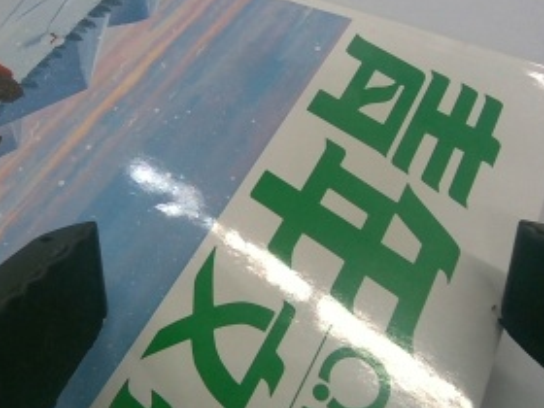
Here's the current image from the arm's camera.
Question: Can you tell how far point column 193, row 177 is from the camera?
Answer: approx. 121 mm

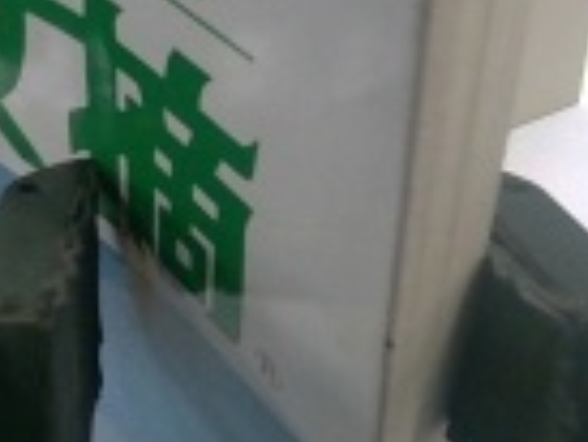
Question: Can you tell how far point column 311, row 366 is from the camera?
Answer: approx. 84 mm

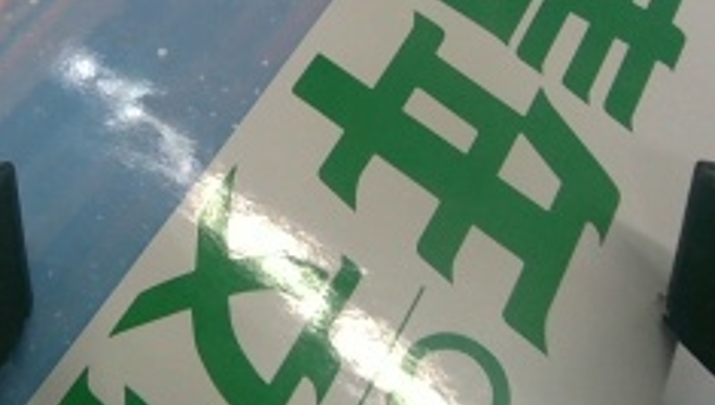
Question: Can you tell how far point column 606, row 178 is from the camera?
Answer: approx. 110 mm

